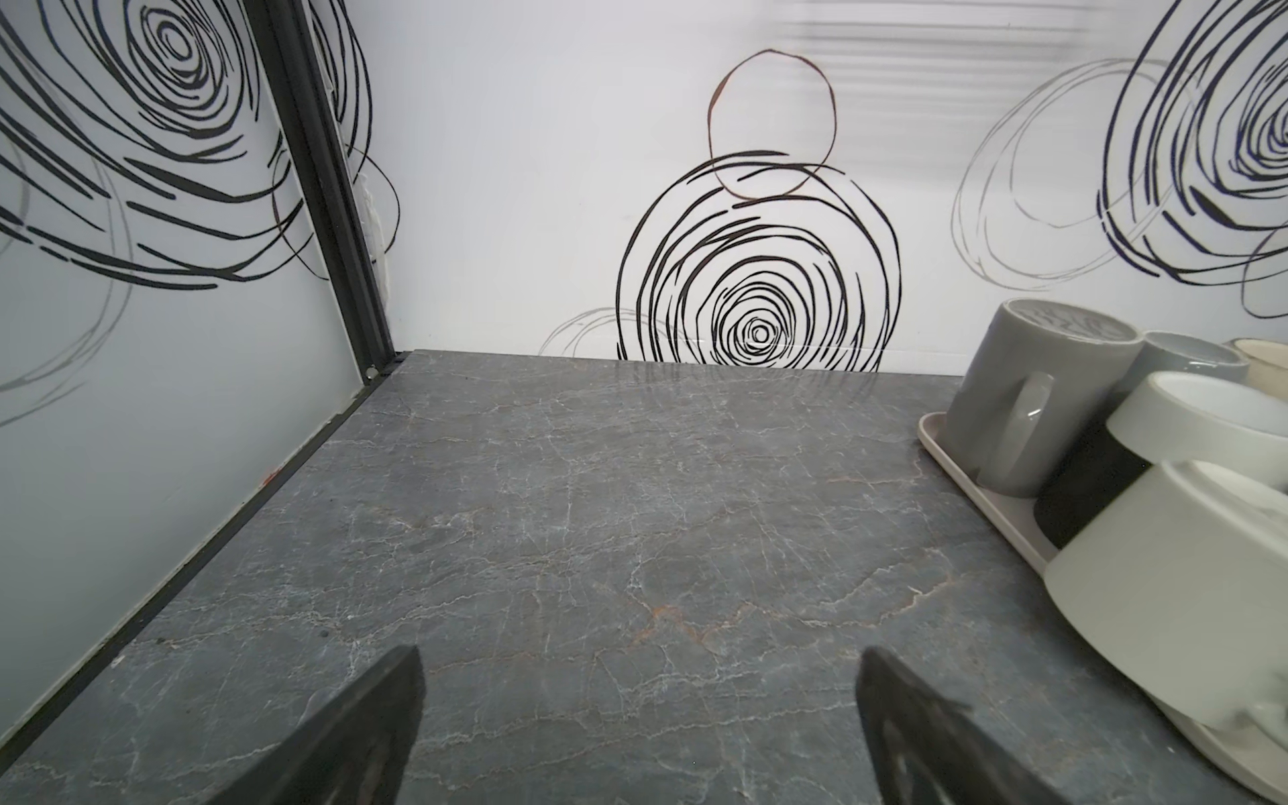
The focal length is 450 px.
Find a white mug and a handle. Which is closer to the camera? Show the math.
White mug: pixel (1169, 579), depth ≈ 19.8 cm
Handle: pixel (1035, 392), depth ≈ 28.6 cm
Comparison: 19.8 < 28.6
Closer to the camera: white mug
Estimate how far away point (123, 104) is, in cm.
27.4
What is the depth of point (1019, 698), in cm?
21.6
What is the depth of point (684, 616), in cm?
24.1
